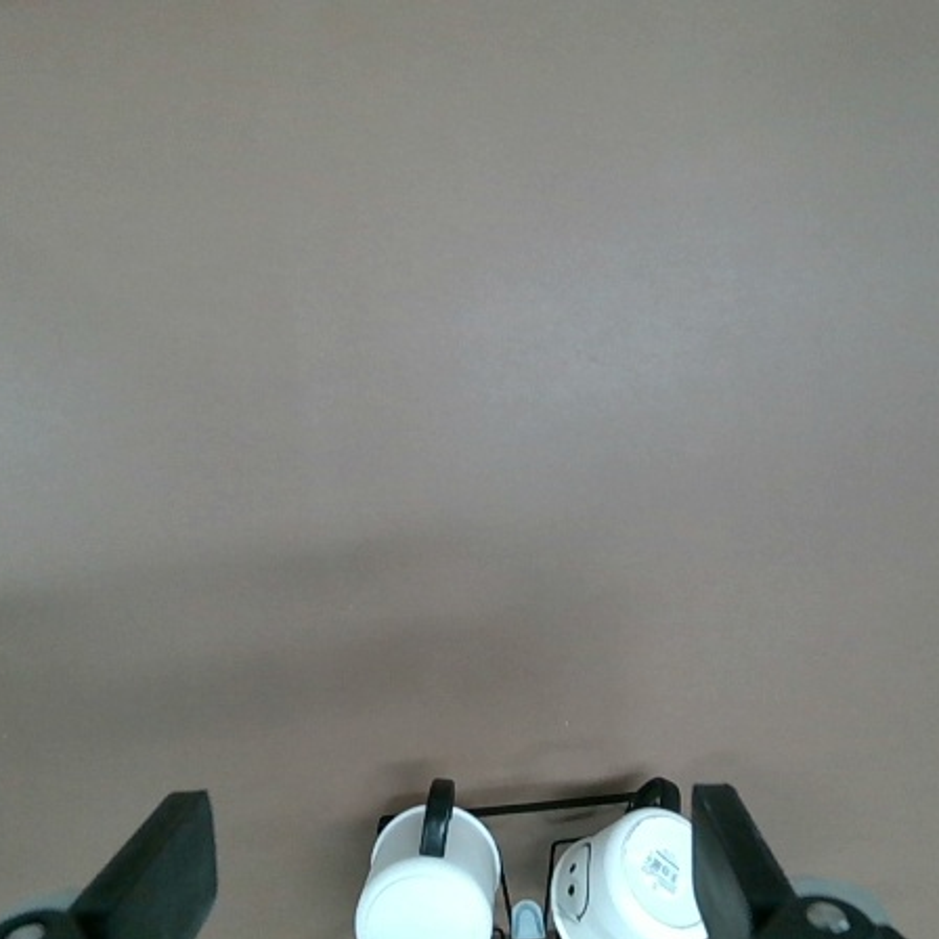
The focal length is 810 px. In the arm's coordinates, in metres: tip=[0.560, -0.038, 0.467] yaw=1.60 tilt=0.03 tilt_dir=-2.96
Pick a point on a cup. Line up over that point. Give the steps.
Cup: pixel (426, 902)
Spot straight below the gripper: (491, 533)
Gap right in the picture ≈ -0.044 m
Gap up in the picture ≈ -0.229 m
Picture right, in the arm's axes = (cos(yaw), sin(yaw)) = (cos(1.60), sin(1.60)) = (-0.029, 1.000)
Picture up, in the arm's axes = (-sin(yaw), cos(yaw)) = (-1.000, -0.029)
Move = gap right * picture right + gap up * picture up = -0.044 * (-0.029, 1.000) + (-0.229) * (-1.000, -0.029) = (0.230, -0.037) m
Goal = tip + move = (0.560, -0.038) + (0.230, -0.037) = (0.790, -0.075) m
Distance to move = sqrt(0.230^2 + (-0.037)^2) = 0.233 m
Already lined up (within 0.02 m)? 0.233 >= 0.02, so no
